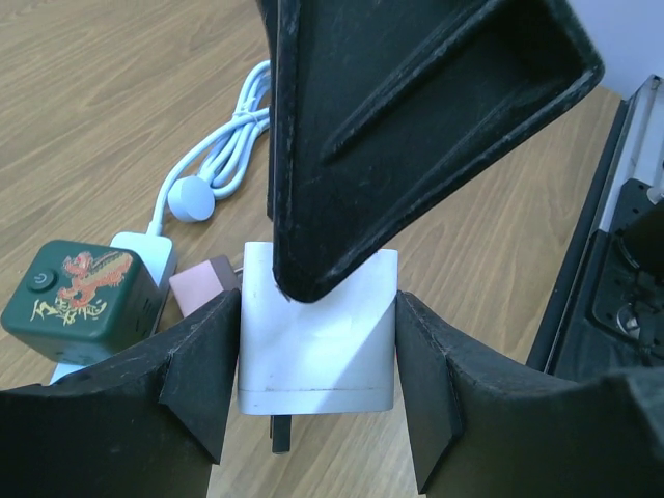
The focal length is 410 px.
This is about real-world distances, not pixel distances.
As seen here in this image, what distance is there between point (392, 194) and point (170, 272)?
256 mm

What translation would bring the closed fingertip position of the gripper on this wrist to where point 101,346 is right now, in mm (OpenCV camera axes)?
(-114, 31, 57)

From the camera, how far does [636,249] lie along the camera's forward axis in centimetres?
35.8

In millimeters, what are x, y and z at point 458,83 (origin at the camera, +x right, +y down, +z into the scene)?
(25, -34, 81)

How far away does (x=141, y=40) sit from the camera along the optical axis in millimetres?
462

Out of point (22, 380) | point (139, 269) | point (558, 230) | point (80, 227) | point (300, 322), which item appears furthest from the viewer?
point (558, 230)

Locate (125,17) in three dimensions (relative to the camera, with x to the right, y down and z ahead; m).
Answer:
(-0.252, -0.285, 0.481)

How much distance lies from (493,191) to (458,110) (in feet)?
1.16

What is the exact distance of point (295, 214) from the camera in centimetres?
8.8

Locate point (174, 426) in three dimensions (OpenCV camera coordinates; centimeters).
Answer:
(-3.3, 3.6, 8.3)

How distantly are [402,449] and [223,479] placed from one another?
117 millimetres

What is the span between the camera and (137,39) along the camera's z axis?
18.14 inches

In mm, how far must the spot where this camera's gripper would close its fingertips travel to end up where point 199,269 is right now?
171

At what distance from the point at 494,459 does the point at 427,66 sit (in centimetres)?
6.9

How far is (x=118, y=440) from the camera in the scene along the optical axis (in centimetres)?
6.2

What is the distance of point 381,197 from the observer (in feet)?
0.29

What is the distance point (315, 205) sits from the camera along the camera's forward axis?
8.8 cm

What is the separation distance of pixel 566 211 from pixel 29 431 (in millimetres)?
455

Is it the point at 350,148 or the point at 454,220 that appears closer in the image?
the point at 350,148

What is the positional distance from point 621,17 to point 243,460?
65.2 cm

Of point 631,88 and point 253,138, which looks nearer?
point 253,138

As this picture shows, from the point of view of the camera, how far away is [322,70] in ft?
0.26

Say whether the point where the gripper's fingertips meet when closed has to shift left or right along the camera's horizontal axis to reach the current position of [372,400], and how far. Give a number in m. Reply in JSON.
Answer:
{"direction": "right", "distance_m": 0.018}

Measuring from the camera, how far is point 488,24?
7.6cm

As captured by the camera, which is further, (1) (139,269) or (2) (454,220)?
(2) (454,220)

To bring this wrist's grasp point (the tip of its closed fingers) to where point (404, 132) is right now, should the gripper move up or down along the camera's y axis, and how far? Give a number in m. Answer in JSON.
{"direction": "up", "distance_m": 0.042}

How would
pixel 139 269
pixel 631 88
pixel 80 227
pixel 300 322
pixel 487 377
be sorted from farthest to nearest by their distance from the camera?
pixel 631 88 → pixel 80 227 → pixel 139 269 → pixel 300 322 → pixel 487 377
